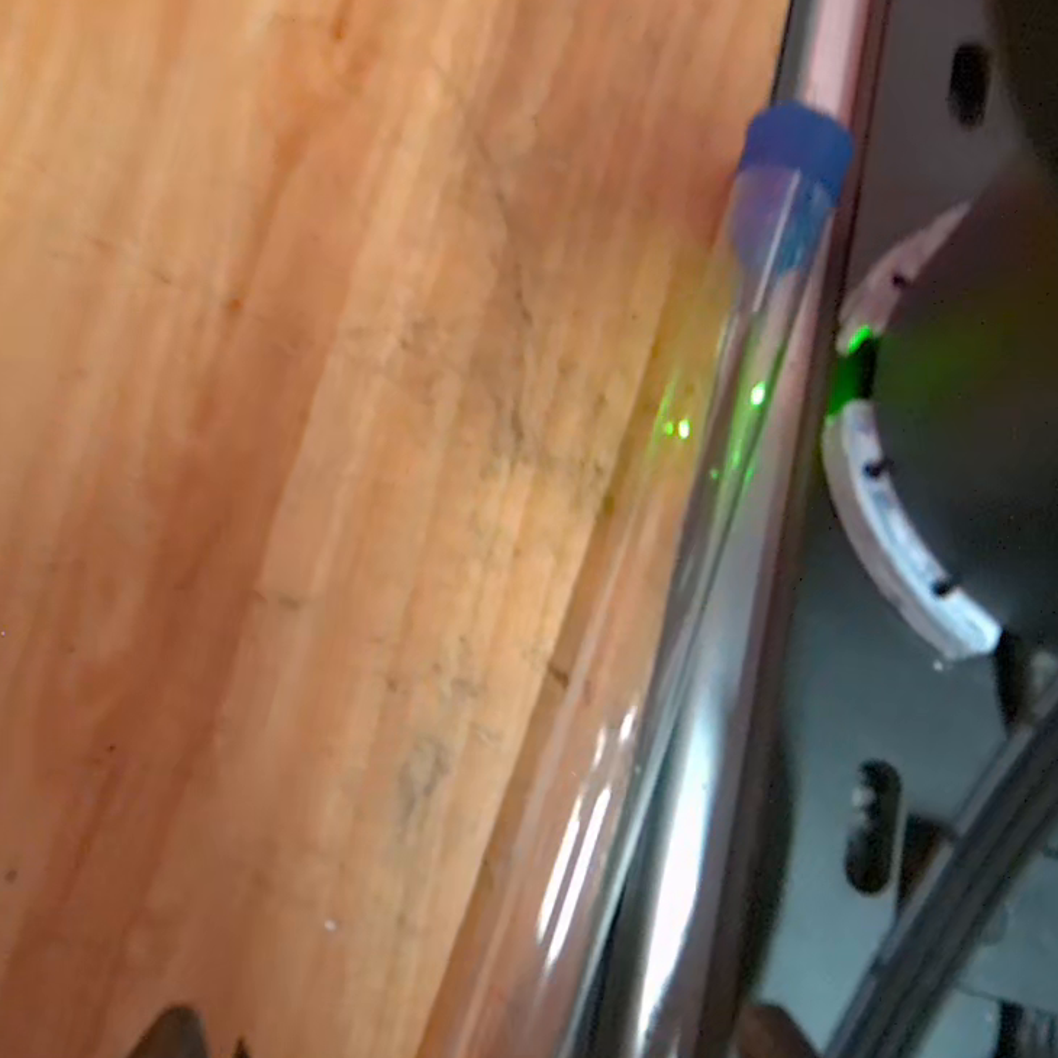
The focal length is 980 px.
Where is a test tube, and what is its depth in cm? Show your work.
Location: (565, 836)
Edges: (544, 732), (657, 768)
Apparent size = √((657 − 544)² + (768 − 732)²) = 119 px
Real size ≈ 1.6 cm
Distance = focal length × real size / apparent size = 980 × 1.6 / 119 = 13.2 cm
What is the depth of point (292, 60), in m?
0.17
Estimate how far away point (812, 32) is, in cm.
16.9
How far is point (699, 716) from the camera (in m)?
0.14
